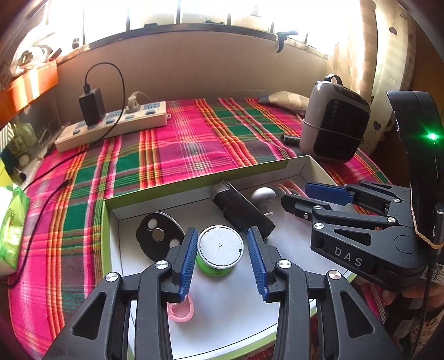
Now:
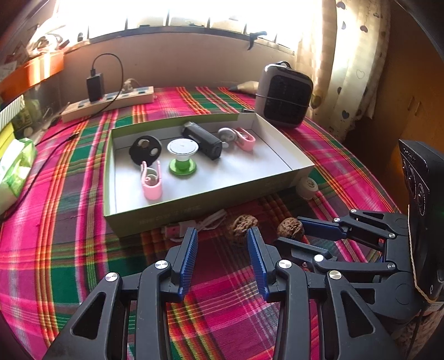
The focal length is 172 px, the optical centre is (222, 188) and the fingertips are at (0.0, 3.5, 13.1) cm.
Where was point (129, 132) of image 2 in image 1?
[133, 200]
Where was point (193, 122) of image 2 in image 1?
[228, 181]
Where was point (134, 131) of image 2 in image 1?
[141, 199]
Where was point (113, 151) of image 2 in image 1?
[114, 227]
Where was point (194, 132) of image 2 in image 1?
[230, 203]
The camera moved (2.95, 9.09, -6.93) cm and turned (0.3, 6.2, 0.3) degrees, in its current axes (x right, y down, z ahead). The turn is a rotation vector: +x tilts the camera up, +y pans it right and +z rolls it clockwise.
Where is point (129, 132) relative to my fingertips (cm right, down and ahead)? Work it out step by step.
Match in image 1: (133, 200)
Lens distortion: too large to triangulate
Depth by eye: about 20.3 cm
Right of the camera: about -12.8 cm
Down from the camera: about -7.8 cm
From the fingertips = (right, down, depth) - fingertips = (-12.8, -7.8, 20.3) - (0.0, 3.5, 13.1) = (-12.8, -11.3, 7.2) cm
Between the fingers? no
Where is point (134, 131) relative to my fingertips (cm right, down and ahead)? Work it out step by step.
Match in image 1: (141, 199)
Lens distortion: too large to triangulate
Depth by eye: about 20.6 cm
Right of the camera: about -12.1 cm
Down from the camera: about -7.9 cm
From the fingertips = (right, down, depth) - fingertips = (-12.1, -7.9, 20.6) - (0.0, 3.5, 13.1) = (-12.1, -11.4, 7.5) cm
Between the fingers? no
